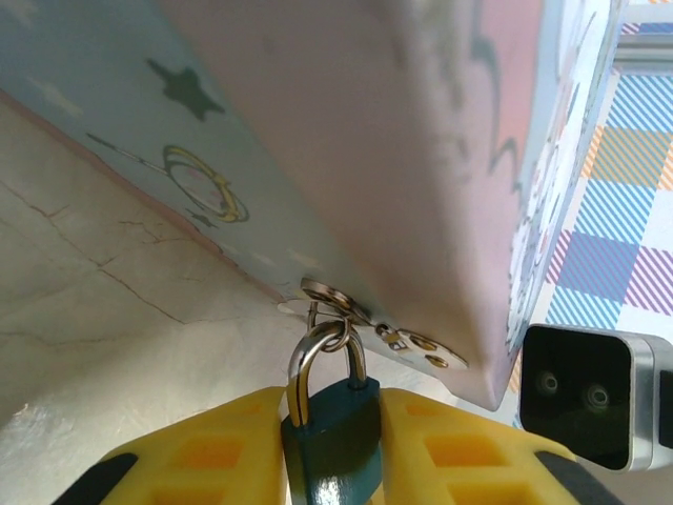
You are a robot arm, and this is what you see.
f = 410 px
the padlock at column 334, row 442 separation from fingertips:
10 mm
